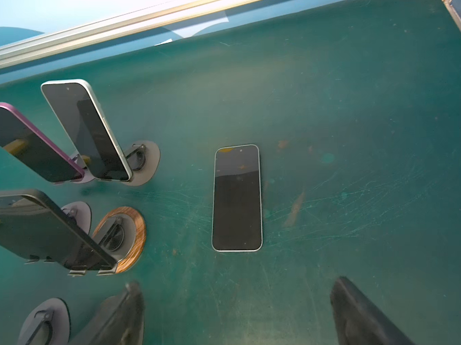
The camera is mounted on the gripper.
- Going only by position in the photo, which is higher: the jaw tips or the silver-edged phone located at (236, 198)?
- the silver-edged phone located at (236, 198)
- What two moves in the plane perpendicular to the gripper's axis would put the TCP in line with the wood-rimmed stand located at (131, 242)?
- left by 0.149 m, down by 0.168 m
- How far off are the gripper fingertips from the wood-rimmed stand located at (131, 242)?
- 0.297 m
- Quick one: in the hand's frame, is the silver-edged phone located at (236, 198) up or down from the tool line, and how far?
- down by 0.109 m
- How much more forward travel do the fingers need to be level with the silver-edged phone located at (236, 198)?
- 0.214 m
